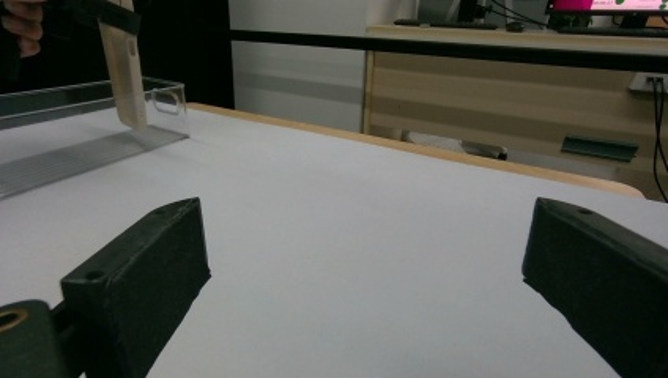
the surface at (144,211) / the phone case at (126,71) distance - 8.7 inches.
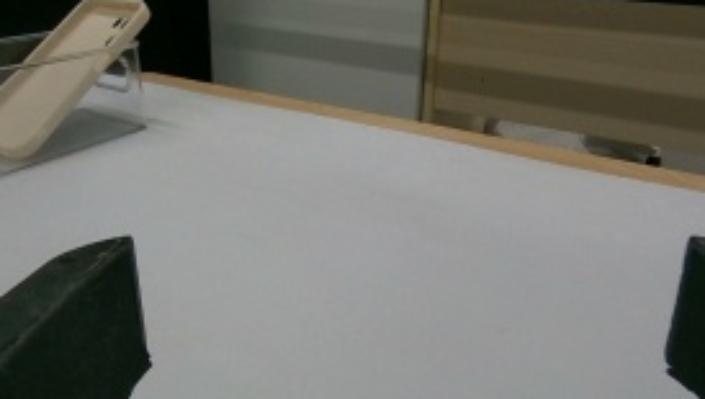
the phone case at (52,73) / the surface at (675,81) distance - 52.3 inches.
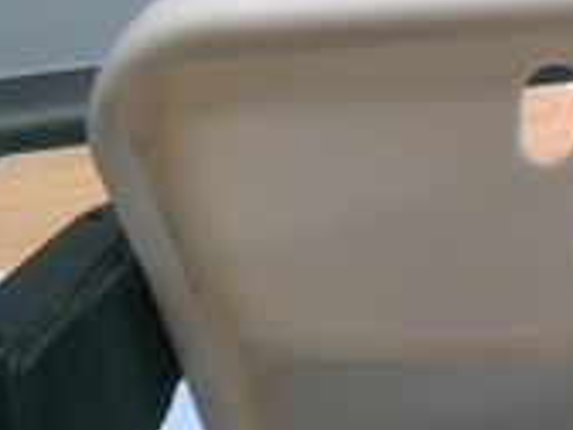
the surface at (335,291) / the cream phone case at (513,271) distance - 0.8 inches.
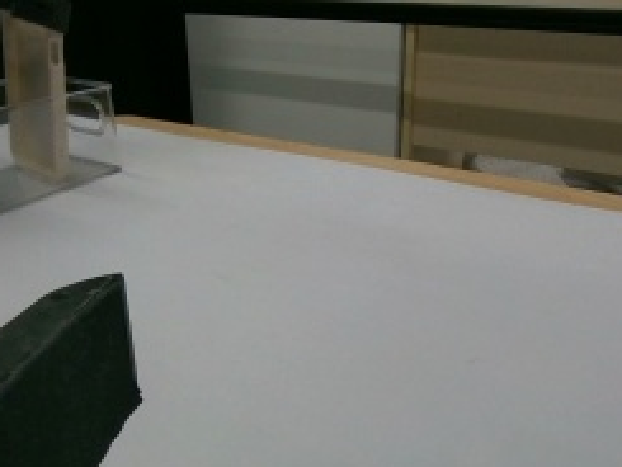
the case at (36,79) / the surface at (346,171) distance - 10.1 inches.
